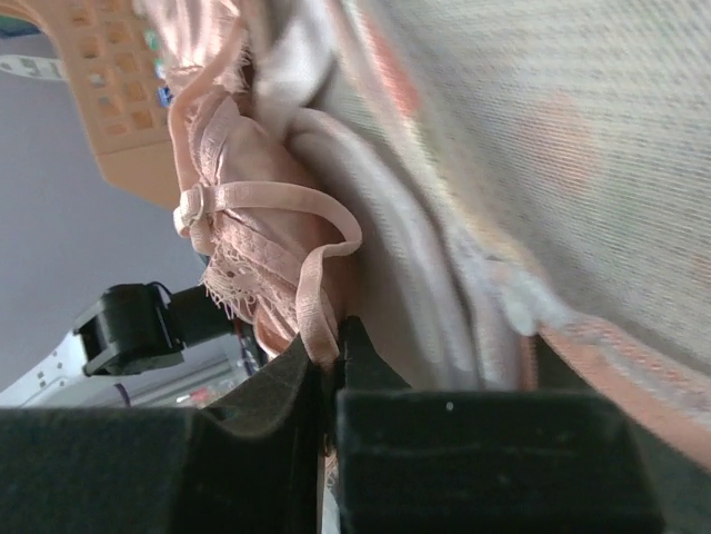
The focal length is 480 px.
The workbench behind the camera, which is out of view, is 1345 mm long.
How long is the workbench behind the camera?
The workbench is 1345 mm long.

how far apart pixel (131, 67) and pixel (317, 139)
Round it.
11 inches

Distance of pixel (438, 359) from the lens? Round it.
5 inches

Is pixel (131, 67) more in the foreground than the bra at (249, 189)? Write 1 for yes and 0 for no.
0

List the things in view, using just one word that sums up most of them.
Fabric

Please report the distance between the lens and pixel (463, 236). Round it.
4 inches

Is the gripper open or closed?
The gripper is closed on some pink fabric.

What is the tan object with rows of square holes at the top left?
It looks like a plastic basket.

